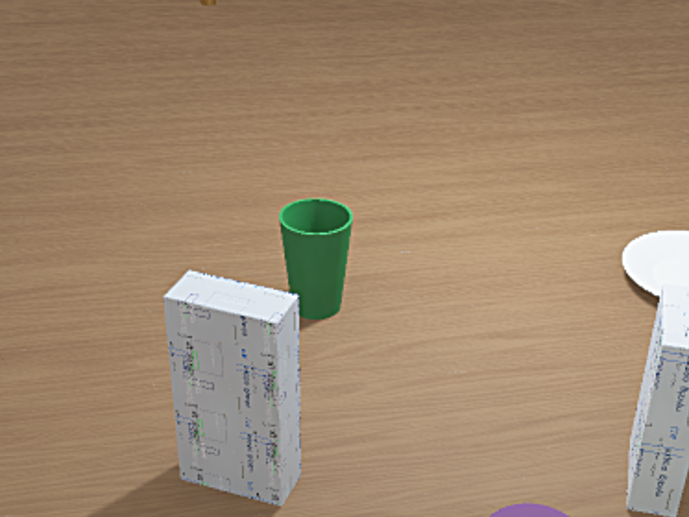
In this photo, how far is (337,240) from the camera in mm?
1054

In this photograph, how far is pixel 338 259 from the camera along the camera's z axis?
107.0 centimetres

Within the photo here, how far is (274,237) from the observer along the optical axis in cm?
124.2

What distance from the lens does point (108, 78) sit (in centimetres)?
161.3

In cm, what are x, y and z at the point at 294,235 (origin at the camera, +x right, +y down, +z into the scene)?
(-4.7, -2.2, 104.9)

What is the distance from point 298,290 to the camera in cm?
109.0

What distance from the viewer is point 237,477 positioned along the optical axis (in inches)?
34.69

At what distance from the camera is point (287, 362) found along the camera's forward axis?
2.700 feet

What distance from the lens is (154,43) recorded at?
5.690 ft

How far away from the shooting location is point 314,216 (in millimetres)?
1108
